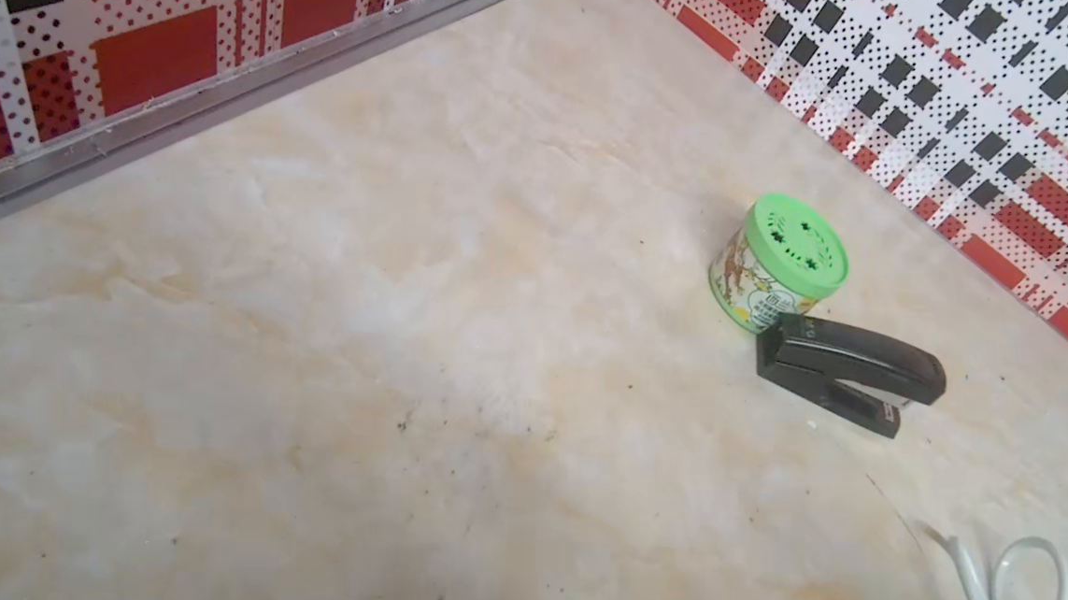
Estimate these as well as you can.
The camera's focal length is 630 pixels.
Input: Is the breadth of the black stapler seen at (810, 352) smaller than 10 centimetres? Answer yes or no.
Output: yes
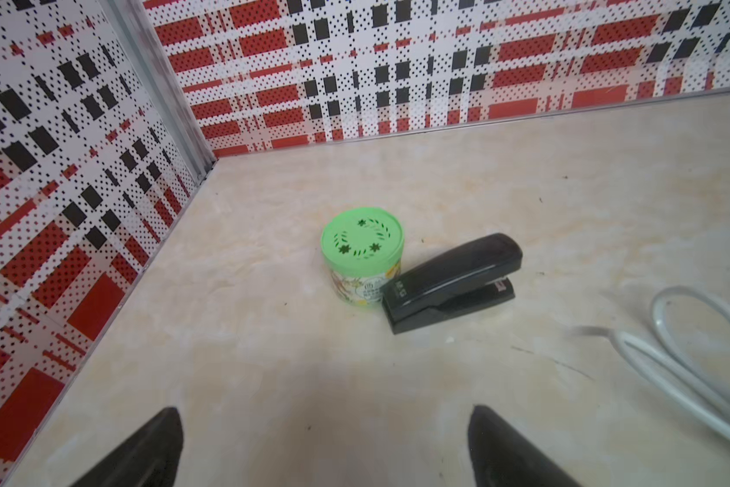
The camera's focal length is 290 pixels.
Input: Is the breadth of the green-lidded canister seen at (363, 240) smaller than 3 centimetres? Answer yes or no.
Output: no
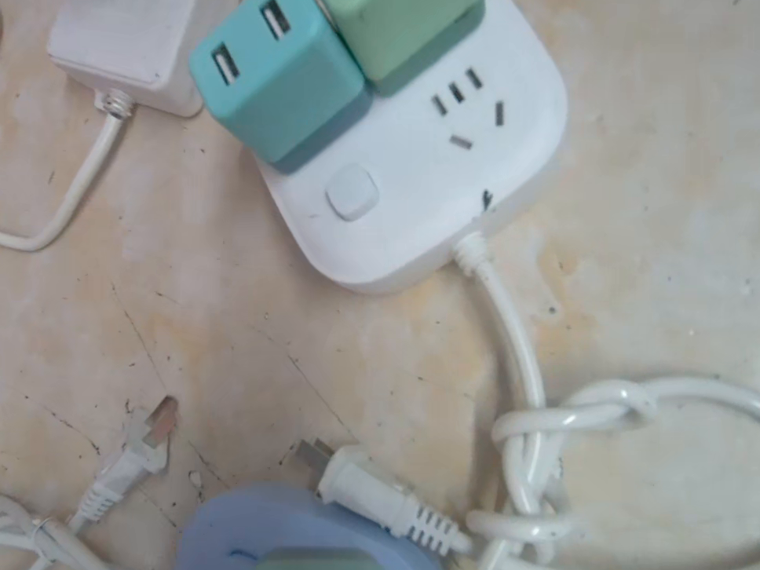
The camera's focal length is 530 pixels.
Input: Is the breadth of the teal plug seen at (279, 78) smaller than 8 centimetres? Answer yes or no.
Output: yes
